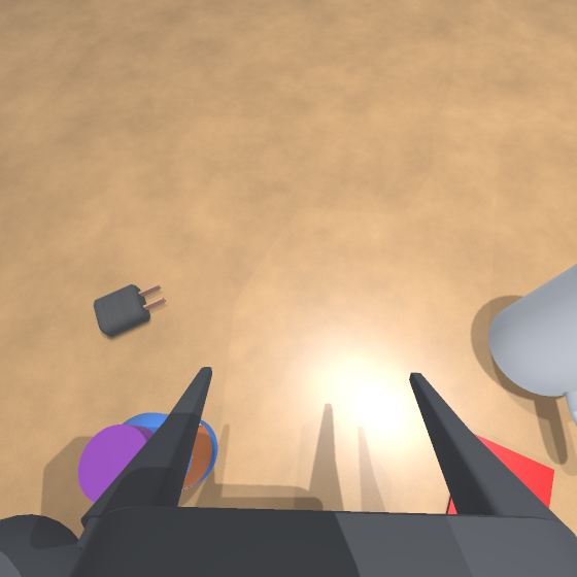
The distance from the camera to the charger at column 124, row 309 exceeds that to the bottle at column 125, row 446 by 10 cm.
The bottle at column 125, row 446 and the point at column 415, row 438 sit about 18 cm from each other.
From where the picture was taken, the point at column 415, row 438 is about 22 cm away.
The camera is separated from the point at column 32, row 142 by 35 cm.
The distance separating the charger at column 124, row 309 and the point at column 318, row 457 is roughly 17 cm.
